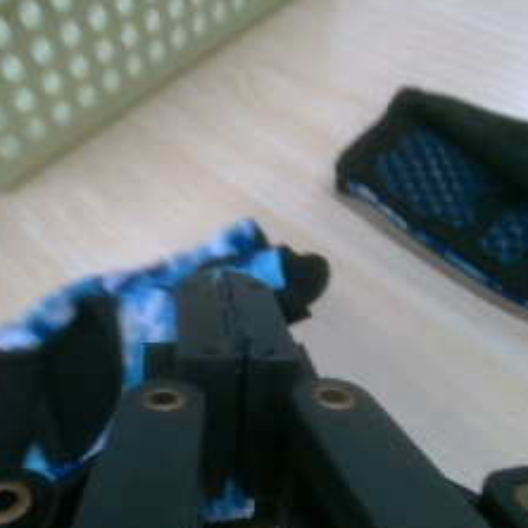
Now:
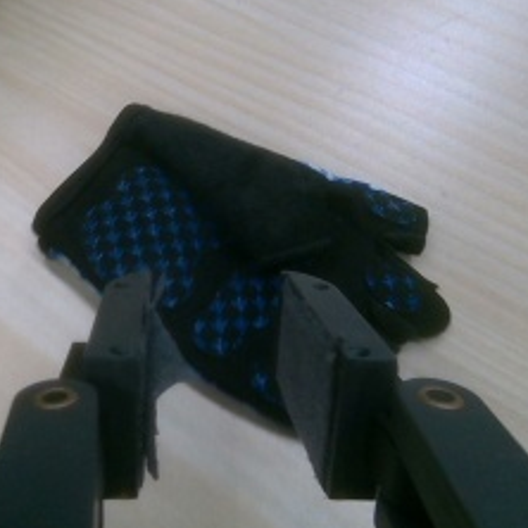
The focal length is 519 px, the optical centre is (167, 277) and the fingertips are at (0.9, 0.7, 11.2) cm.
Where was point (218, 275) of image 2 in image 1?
[494, 209]
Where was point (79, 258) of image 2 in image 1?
[378, 187]
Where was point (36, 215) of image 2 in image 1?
[336, 159]
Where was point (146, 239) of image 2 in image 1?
[431, 178]
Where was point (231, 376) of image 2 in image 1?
[515, 280]
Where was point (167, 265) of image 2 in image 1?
[451, 197]
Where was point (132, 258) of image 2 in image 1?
[422, 190]
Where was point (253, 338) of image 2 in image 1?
out of view
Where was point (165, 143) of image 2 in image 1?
[441, 114]
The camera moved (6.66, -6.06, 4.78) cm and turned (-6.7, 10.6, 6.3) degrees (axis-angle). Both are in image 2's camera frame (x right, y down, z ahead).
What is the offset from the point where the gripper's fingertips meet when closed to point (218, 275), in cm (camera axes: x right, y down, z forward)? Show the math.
Match in image 1: (494, 209)
Lens distortion: small
Without the rotation = (494, 209) rotated by (6.7, -10.6, -6.3) degrees = (367, 127)
Parallax in x = 367 - 218 = 149 px
Pixels from centre = 367 - 167 = 200 px
Depth = (focal length · move right - pixels from centre · move ahead) / parallax = (519 · 6.66 - 200 · 4.78) / 149 = (3456.54 - 956) / 149 = 2500.54 / 149 = 16.8 cm
Right of the camera = (x - centre x) · depth / focal length = (218 - 167) · 16.8 / 519 = 1.7 cm
Down from the camera = (y - centre y) · depth / focal length = (275 - 277) · 16.8 / 519 = -0.1 cm
From the fingertips = (right, down, depth) - fingertips = (1.7, -0.1, 16.8) - (0.9, 0.7, 11.2) = (0.8, -0.8, 5.6) cm
Would the fingertips close on that exact spot? no
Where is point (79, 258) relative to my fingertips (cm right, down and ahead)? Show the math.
Match in image 1: (378, 187)
Lens distortion: small
Without the rotation = (378, 187) rotated by (6.7, -10.6, -6.3) degrees = (263, 112)
Parallax in x = 263 - 79 = 184 px
Pixels from centre = 263 - 167 = 96 px
Depth = (focal length · move right - pixels from centre · move ahead) / parallax = (519 · 6.66 - 96 · 4.78) / 184 = (3456.54 - 458.88) / 184 = 2997.66 / 184 = 16.3 cm
Right of the camera = (x - centre x) · depth / focal length = (79 - 167) · 16.3 / 519 = -2.8 cm
Down from the camera = (y - centre y) · depth / focal length = (258 - 277) · 16.3 / 519 = -0.6 cm
From the fingertips = (right, down, depth) - fingertips = (-2.8, -0.6, 16.3) - (0.9, 0.7, 11.2) = (-3.7, -1.3, 5.1) cm
Would the fingertips close on that exact spot? no
